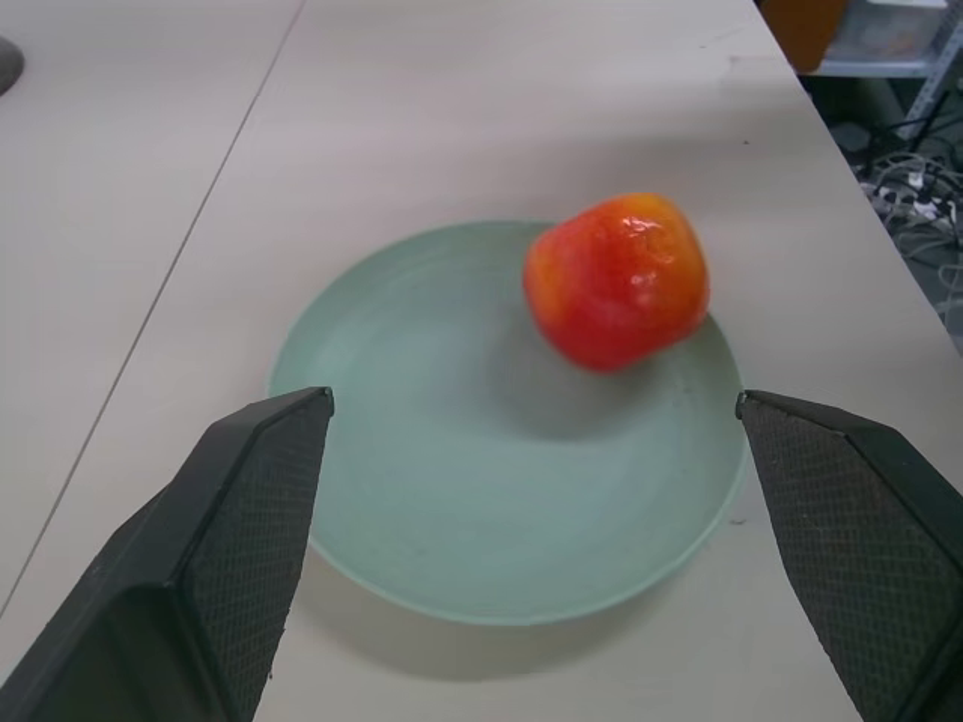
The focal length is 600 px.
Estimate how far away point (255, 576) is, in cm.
7.1
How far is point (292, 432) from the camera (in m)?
0.085
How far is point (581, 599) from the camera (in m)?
0.204
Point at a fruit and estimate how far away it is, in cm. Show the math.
Pixel: (617, 277)
Opposite edges: (536, 321), (699, 244)
Span in the image = sqrt((699 - 536)^2 + (321 - 244)^2) = 180 px
Actual span: about 7.2 cm
Distance = focal length * actual span / span in the image = 600 * 7.2 / 180 = 24.0 cm
